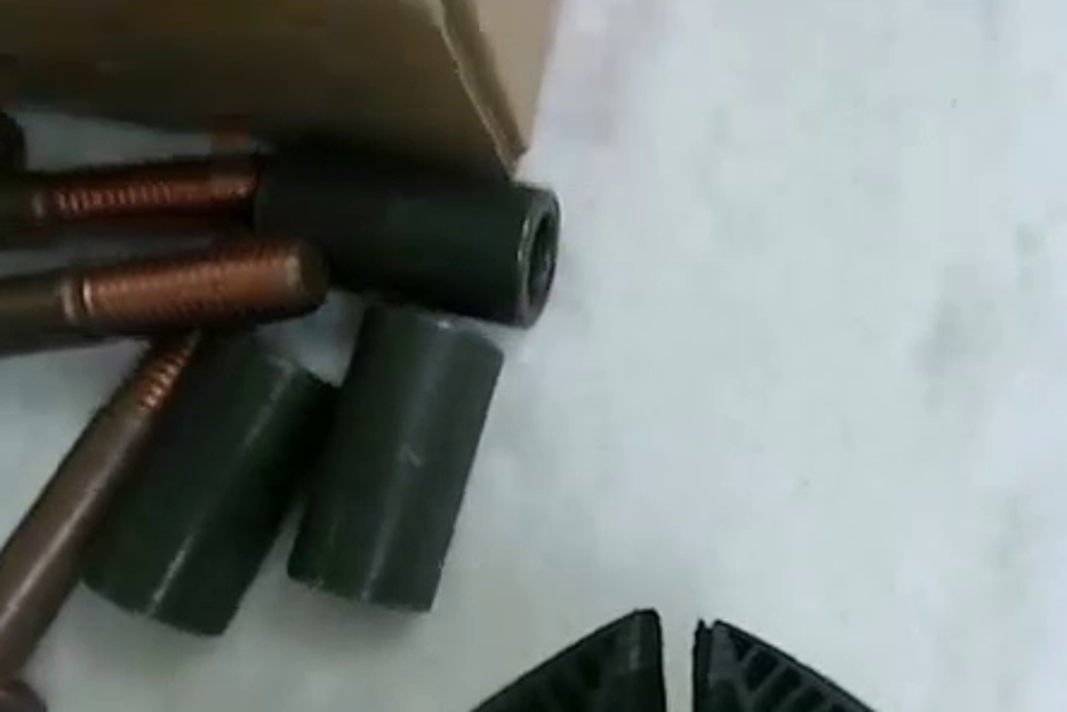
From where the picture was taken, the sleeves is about 12.8 cm away.
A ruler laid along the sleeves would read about 3.5 cm.
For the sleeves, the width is 1.7 cm.
